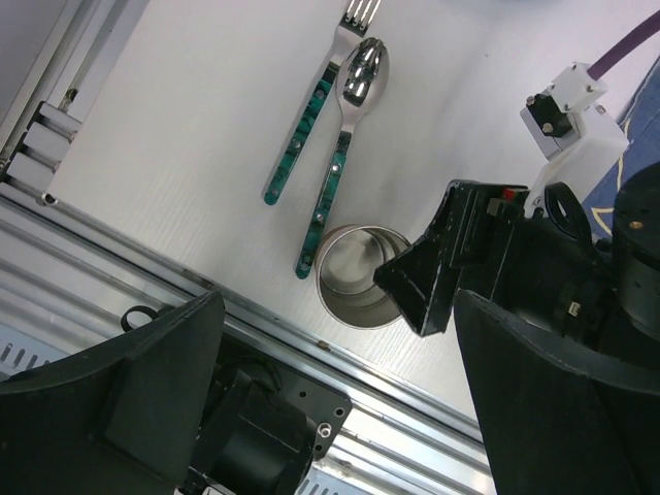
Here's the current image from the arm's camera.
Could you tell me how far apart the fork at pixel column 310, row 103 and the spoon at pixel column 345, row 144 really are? 45 millimetres
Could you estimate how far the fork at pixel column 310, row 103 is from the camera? 340 millimetres
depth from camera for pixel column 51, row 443 62 millimetres
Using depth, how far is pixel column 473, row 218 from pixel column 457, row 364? 222 millimetres
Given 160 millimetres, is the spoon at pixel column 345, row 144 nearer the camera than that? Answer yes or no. no
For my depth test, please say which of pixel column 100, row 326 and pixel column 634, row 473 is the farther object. pixel column 100, row 326
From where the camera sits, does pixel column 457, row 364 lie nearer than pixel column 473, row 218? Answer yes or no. no
